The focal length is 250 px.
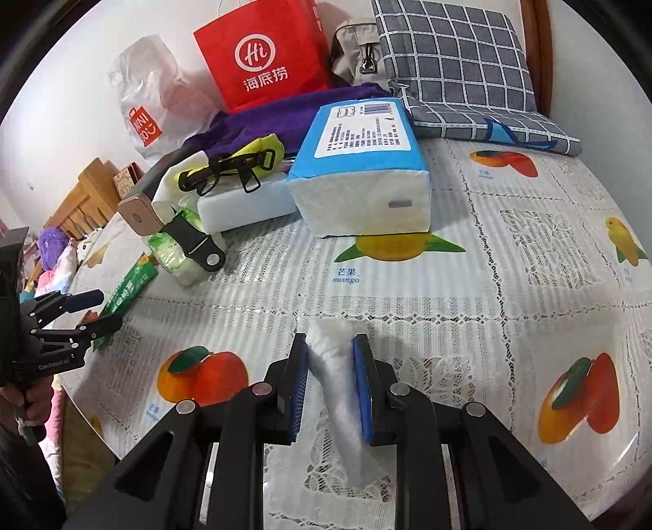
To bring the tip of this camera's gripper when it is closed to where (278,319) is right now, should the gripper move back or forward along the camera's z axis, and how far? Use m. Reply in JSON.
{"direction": "forward", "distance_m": 0.025}

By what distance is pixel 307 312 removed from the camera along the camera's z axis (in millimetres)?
153

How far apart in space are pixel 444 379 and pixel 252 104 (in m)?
0.56

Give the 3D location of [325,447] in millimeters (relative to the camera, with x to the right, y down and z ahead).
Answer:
(-3, 84, 103)

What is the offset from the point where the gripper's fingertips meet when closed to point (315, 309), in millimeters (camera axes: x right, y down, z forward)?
(-11, -17, 24)

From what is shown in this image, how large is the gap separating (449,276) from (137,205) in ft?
1.10

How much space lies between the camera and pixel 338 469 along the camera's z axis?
0.10 m

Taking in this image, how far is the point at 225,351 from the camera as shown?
0.489ft

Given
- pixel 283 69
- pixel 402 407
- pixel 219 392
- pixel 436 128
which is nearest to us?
pixel 402 407

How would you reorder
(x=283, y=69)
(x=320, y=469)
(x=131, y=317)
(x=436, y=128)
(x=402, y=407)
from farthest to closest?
(x=283, y=69), (x=436, y=128), (x=131, y=317), (x=320, y=469), (x=402, y=407)

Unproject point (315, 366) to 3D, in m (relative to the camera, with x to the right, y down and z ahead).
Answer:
(-0.007, 0.041, 0.111)

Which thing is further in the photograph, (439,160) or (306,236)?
(439,160)

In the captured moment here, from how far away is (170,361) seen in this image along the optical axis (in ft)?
0.50

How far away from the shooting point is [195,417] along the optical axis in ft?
0.19

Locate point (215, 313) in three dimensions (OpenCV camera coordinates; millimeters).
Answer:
(-85, 26, 169)

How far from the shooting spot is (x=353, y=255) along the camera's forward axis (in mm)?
171

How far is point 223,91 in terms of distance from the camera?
1.286 ft

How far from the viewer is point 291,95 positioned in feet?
1.29

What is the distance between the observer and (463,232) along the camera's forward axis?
0.532 ft

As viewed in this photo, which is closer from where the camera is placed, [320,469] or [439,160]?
[320,469]

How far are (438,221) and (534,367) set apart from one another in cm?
12.3

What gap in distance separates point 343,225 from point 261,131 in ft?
1.09

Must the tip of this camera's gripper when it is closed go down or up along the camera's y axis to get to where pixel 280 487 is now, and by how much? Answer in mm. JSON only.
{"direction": "down", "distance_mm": 71}

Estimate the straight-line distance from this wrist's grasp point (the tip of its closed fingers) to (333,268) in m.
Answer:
0.06

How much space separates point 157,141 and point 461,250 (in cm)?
61.0

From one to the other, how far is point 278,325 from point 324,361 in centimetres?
5.4

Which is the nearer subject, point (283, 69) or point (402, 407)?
point (402, 407)
